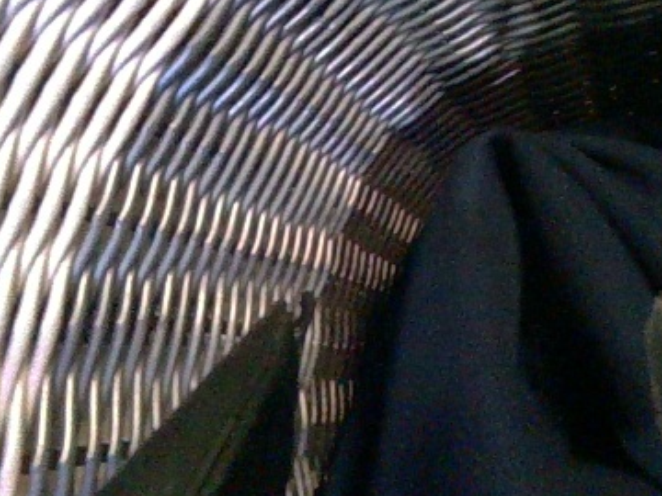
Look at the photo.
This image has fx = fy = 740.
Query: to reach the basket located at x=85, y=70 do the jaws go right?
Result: no
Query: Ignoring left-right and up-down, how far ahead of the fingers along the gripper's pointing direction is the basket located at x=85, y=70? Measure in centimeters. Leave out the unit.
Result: 10.6
